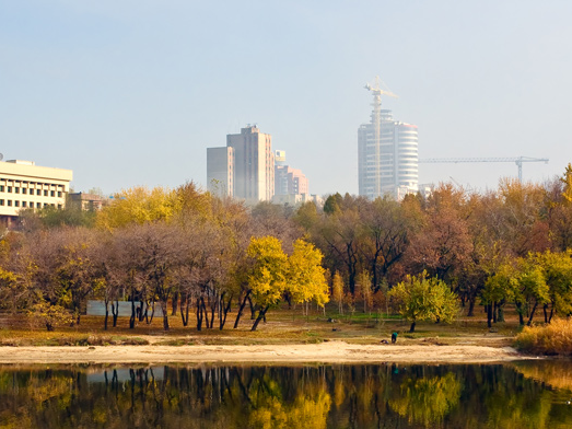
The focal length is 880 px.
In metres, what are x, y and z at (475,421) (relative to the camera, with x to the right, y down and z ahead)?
(7.98, 8.78, 37.87)

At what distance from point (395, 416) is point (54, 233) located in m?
46.4

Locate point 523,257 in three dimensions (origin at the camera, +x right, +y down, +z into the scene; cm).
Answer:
(2041, 373, 7751)

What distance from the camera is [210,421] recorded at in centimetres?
3702

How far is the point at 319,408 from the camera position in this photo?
40607mm

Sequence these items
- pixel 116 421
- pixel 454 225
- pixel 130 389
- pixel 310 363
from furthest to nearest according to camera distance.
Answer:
1. pixel 454 225
2. pixel 310 363
3. pixel 130 389
4. pixel 116 421

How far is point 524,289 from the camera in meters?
68.8

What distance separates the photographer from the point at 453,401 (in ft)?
142

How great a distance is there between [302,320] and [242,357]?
65.1 ft

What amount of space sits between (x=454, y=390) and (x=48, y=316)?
31363 millimetres

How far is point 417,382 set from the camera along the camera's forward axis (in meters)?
49.3

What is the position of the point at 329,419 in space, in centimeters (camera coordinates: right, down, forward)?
(186, 881, 3791)

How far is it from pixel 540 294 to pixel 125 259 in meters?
31.7

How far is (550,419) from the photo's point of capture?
38269 mm

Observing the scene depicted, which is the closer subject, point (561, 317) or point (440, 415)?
point (440, 415)

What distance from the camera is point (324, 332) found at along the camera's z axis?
226 feet

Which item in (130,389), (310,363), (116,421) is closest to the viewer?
(116,421)

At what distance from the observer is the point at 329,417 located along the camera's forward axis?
38.3 metres

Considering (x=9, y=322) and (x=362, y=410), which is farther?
(x=9, y=322)

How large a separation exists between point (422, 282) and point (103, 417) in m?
36.7

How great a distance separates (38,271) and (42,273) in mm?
270

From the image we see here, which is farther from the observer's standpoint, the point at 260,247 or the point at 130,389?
the point at 260,247

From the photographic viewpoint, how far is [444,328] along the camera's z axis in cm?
7122
